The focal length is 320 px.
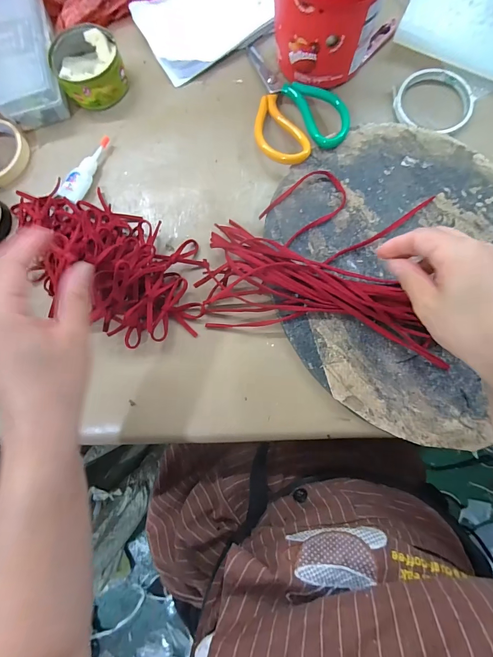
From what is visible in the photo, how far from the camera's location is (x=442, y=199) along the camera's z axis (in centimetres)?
34.5

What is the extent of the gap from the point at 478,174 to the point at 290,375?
296 mm

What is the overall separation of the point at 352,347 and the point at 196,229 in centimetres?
22.0

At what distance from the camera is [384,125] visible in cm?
36.6

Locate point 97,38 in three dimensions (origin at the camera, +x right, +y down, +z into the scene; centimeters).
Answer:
(-17.6, -34.2, 37.8)

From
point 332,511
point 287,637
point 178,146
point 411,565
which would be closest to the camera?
point 287,637

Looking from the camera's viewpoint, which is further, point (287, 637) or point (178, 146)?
point (178, 146)

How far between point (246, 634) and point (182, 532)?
159 mm

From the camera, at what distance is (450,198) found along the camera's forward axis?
0.346 meters

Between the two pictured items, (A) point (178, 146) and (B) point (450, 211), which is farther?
(A) point (178, 146)

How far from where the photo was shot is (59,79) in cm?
38.2

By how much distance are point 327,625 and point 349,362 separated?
0.200 metres

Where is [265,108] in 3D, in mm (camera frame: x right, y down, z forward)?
(23, -260, 380)

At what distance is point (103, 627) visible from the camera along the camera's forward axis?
88.3 centimetres

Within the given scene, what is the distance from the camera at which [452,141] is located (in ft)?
1.165

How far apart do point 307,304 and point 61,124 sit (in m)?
0.388

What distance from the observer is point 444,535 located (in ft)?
1.095

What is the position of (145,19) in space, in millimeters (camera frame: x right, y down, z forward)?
(-129, -395, 410)

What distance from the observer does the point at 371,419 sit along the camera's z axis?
1.015 ft

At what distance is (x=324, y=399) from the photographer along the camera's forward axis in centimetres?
33.3

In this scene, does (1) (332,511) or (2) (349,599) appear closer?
(2) (349,599)

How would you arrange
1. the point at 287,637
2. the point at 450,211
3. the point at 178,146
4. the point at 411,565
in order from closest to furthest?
the point at 287,637
the point at 411,565
the point at 450,211
the point at 178,146

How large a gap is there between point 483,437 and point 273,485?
0.716 ft
